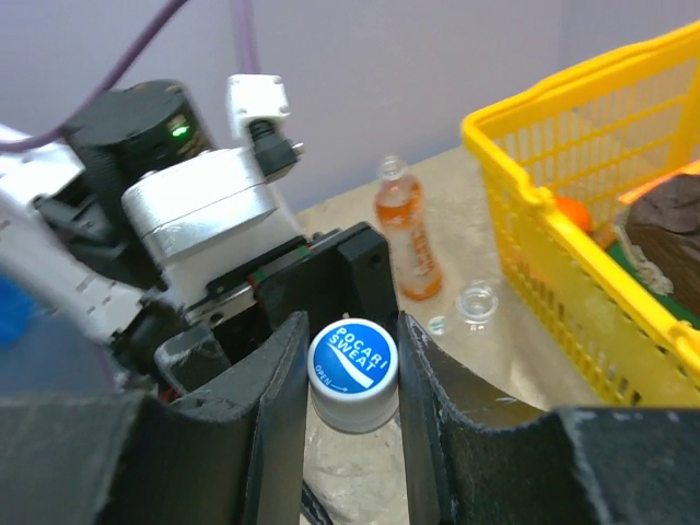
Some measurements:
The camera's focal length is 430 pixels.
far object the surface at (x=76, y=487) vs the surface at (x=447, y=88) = surface at (x=447, y=88)
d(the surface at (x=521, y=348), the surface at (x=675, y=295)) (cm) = 23.4
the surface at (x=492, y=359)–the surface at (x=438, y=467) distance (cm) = 42.4
